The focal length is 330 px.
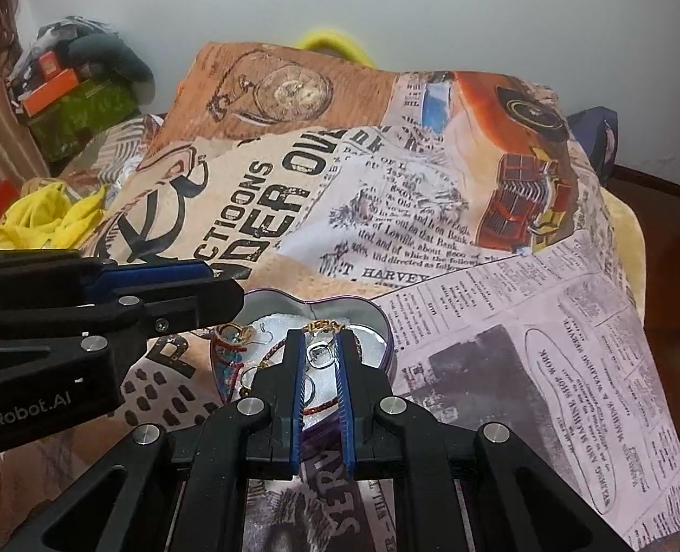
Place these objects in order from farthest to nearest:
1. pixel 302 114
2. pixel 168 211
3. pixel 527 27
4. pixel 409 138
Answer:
pixel 527 27
pixel 302 114
pixel 409 138
pixel 168 211

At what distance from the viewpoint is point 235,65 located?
500 millimetres

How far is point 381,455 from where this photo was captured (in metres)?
0.067

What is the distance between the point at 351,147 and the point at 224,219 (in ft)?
0.467

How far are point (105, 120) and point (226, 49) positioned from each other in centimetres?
113.6

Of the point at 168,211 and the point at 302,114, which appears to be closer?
the point at 168,211

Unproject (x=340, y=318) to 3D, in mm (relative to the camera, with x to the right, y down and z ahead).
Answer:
(0, 24, 191)

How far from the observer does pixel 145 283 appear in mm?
120

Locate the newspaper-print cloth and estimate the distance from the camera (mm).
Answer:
[515,335], 191 mm

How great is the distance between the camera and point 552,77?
97.8 centimetres

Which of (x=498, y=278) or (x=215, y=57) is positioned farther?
(x=215, y=57)

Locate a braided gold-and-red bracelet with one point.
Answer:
(319, 408)

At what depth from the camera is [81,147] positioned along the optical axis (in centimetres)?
90.6

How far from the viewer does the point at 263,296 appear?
0.202 metres

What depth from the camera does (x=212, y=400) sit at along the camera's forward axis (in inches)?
7.28

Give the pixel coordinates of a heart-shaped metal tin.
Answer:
(382, 329)

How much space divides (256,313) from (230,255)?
2.73 inches

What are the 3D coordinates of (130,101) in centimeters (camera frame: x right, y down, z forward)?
(-106.3, -89.6, 129.8)

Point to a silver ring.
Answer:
[322, 355]

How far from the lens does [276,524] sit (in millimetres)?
132
